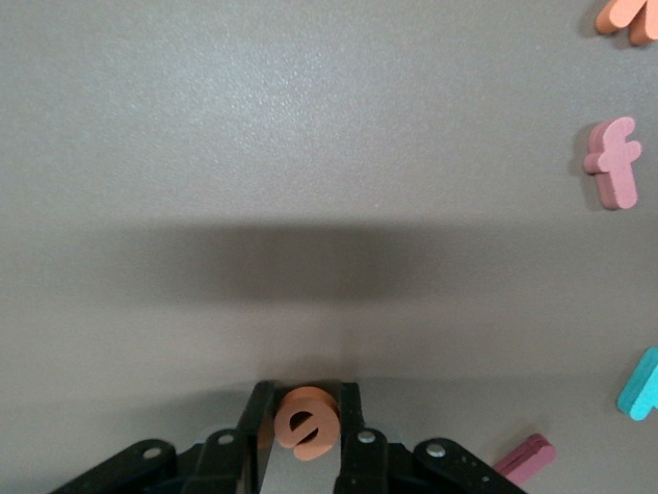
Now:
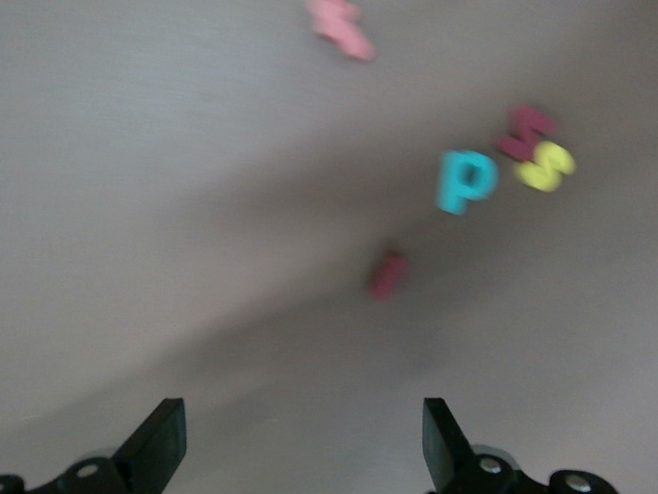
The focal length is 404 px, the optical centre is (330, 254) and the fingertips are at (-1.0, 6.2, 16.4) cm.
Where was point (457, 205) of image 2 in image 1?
[646, 413]
